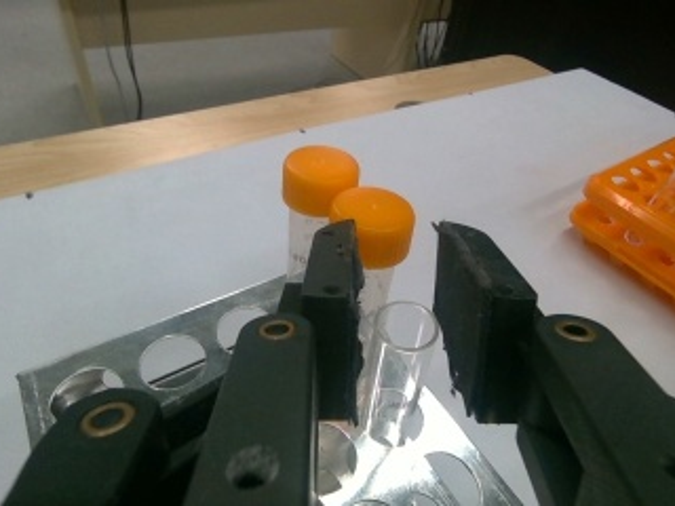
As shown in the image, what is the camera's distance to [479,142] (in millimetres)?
399

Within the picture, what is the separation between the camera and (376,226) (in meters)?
0.091

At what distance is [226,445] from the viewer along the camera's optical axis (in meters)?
0.052

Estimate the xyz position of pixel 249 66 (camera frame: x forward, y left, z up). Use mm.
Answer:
(2023, 385, 822)

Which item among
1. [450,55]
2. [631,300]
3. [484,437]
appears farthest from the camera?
[450,55]

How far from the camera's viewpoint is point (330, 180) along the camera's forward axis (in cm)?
11.9

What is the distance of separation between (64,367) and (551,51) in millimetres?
1420

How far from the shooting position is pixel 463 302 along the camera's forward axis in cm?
8.7

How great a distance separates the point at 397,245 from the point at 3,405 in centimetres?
19.5

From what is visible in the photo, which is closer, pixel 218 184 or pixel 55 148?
pixel 218 184

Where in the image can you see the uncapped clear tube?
(399, 365)

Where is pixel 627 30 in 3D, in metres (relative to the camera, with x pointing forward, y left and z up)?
(1.045, -0.679, 0.522)

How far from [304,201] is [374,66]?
196.4 centimetres

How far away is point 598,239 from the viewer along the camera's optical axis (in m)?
0.289

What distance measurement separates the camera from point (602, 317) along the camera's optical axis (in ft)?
0.861

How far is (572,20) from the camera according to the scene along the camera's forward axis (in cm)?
115.8

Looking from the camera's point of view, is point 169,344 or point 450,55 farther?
point 450,55

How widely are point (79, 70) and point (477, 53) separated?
1.165 m
